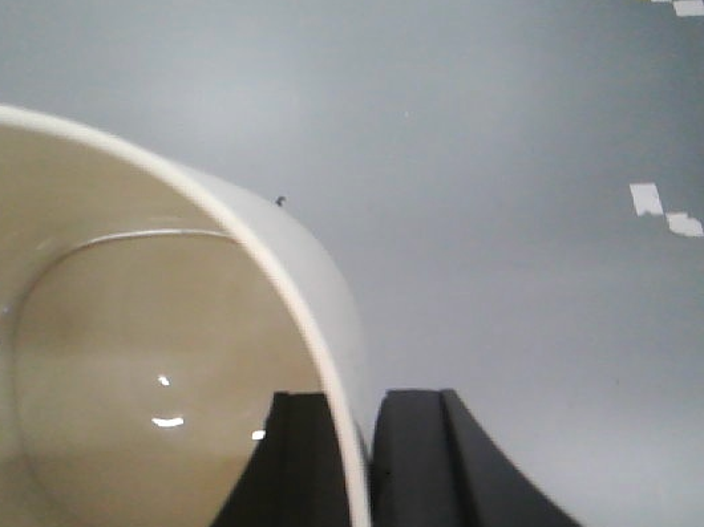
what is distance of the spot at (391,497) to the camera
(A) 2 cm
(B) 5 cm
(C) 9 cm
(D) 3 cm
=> C
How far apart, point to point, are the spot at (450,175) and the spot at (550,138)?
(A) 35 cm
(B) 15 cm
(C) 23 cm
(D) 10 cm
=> C
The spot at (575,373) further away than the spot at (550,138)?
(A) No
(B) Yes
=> A
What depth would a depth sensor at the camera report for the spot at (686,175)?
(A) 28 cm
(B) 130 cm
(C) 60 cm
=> B
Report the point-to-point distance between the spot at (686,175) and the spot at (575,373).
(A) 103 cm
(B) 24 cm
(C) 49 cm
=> C
